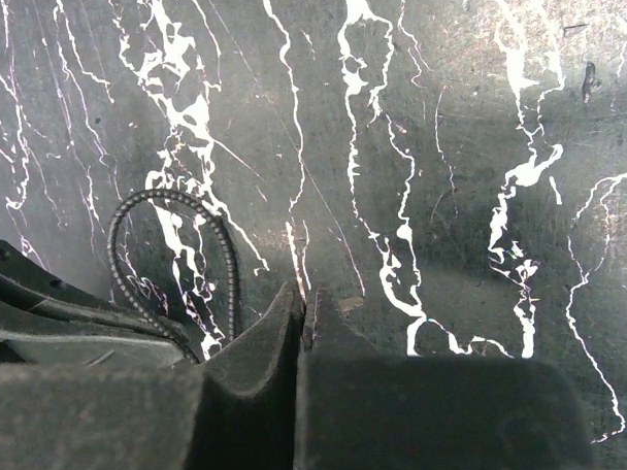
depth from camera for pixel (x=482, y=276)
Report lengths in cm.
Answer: roughly 19.1 cm
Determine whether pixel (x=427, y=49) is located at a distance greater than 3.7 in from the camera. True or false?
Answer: true
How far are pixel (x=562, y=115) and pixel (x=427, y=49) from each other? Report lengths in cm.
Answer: roughly 5.7 cm
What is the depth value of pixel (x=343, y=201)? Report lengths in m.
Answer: roughly 0.210 m
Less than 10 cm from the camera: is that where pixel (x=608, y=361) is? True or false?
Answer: false
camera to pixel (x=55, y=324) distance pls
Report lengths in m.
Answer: roughly 0.230 m
